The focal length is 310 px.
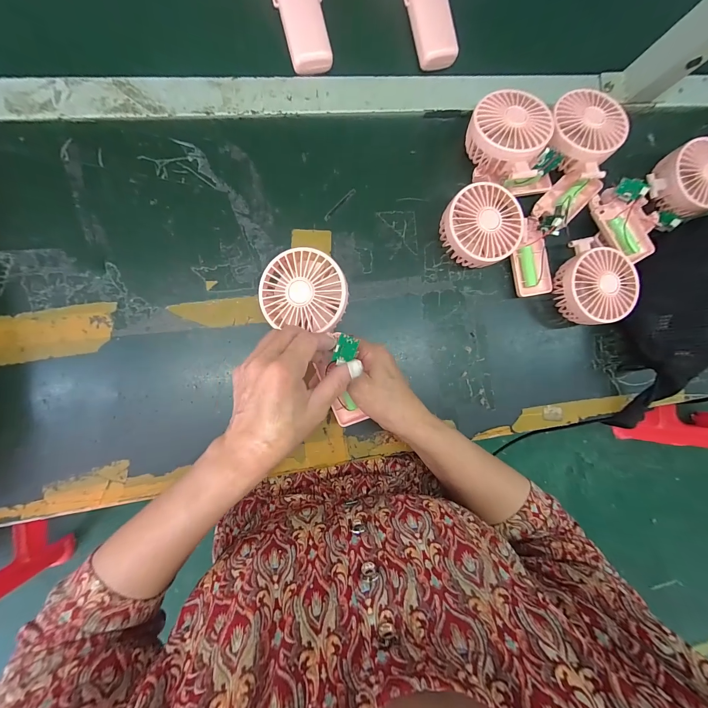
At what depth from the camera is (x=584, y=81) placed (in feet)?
1.303

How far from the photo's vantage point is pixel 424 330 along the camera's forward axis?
0.366m

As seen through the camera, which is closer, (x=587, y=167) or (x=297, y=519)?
(x=297, y=519)

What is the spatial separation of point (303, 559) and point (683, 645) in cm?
24.1

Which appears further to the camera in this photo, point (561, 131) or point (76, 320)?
point (561, 131)

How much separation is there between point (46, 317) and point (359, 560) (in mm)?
377

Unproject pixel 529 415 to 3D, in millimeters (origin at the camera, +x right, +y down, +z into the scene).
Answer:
(219, 77, 384)

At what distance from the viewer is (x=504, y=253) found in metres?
0.339

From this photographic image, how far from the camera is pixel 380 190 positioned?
0.364m

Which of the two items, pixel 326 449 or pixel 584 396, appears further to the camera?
pixel 584 396

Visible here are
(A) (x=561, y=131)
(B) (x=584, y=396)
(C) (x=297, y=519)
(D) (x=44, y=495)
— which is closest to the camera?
(C) (x=297, y=519)

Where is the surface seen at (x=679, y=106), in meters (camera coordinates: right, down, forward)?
(0.451, -0.344, 0.426)

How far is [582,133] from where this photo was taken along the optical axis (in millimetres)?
346

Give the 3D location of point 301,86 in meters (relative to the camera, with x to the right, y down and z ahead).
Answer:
(-0.059, -0.299, 0.344)

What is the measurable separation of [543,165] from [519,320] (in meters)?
0.173

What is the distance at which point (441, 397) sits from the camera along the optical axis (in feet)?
1.203

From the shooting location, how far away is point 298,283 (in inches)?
11.70

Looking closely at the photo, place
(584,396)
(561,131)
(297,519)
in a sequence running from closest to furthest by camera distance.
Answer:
(297,519) → (561,131) → (584,396)

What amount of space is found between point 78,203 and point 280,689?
1.439 ft

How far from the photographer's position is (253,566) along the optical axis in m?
0.217

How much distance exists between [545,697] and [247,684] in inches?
5.89

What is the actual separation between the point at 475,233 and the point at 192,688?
418 millimetres

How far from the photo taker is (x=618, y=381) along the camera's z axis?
1.327 feet
